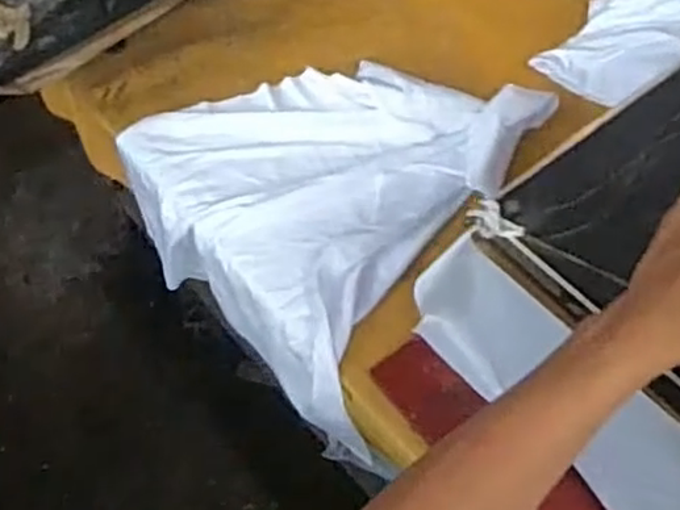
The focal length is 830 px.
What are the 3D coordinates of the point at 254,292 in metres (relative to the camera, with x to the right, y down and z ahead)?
(-0.097, 0.043, 0.938)

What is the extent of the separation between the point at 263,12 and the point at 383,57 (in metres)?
0.191

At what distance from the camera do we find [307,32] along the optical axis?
117.5 centimetres

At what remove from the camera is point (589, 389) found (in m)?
0.444

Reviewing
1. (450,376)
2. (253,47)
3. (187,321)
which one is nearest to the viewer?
(450,376)

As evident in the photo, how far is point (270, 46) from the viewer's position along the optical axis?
3.822 ft

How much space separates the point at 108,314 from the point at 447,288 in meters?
1.257

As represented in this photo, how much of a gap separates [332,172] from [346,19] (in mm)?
288

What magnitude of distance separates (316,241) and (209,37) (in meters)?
0.400

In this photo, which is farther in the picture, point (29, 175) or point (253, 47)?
point (29, 175)

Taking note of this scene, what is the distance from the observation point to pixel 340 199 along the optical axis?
988mm

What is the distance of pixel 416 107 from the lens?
1045mm

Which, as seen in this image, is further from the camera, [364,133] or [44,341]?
[44,341]

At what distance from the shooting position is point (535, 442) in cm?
44.1

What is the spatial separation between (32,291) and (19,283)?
1.85 inches

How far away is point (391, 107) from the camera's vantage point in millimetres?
1050

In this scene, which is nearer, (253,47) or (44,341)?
(253,47)

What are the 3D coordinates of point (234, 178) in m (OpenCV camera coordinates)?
(-0.130, -0.095, 1.018)

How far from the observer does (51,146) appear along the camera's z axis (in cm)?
204.2

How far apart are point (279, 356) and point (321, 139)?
0.924ft

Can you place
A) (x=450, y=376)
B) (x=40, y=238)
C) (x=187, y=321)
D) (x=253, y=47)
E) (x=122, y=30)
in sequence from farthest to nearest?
(x=40, y=238) → (x=187, y=321) → (x=253, y=47) → (x=122, y=30) → (x=450, y=376)

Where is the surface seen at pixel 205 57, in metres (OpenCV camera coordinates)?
(-0.187, -0.277, 1.150)

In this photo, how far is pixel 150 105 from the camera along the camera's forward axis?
1.112m
